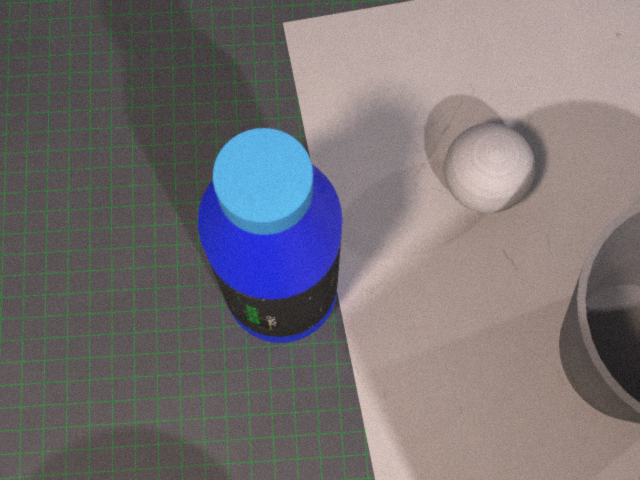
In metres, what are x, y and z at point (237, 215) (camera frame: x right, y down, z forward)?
(-0.024, -0.007, 0.286)

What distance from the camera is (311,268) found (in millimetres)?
324

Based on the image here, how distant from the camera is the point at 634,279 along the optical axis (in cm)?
42.1

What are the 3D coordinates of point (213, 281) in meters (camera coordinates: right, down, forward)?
(-0.048, 0.019, 0.432)

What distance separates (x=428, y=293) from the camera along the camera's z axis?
0.430m

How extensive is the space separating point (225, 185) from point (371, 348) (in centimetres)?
15.8

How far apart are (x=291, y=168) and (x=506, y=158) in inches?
5.74

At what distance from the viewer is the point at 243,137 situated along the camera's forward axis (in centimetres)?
29.2

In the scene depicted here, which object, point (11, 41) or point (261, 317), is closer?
point (261, 317)

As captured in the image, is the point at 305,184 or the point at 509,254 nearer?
the point at 305,184

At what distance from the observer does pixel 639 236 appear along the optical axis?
0.379 meters

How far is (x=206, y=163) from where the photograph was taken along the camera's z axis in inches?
17.63

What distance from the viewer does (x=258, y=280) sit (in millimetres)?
322

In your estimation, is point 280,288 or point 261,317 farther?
point 261,317

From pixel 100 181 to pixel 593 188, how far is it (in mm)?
227

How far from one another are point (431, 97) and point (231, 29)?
10.2cm

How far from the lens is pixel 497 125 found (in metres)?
0.417
